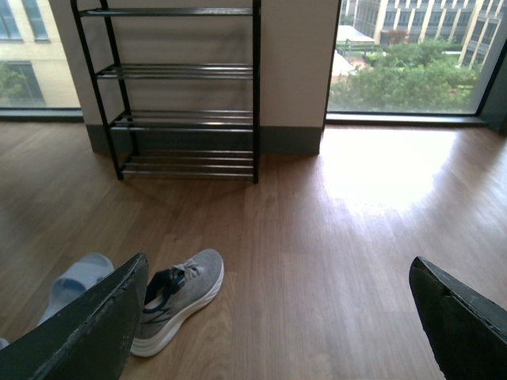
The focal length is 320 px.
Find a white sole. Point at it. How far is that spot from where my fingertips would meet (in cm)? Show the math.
Where the fingertips would meet: pixel (278, 264), depth: about 10.0 cm
White sole: pixel (143, 347), depth: about 55.5 cm
Ahead = object depth - fingertip depth = 55.5 - 10.0 = 45.5 cm
Right of the fingertips: about -20.3 cm
Down from the fingertips: about 25.1 cm
Straight-line distance = sqrt(ahead^2 + right^2 + down^2) = sqrt(45.5^2 + (-20.3)^2 + 25.1^2) = 55.8 cm
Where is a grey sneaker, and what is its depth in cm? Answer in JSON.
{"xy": [178, 290], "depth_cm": 57.7}
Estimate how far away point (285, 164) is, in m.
1.21
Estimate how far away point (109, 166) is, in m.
1.17
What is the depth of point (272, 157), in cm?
125.0
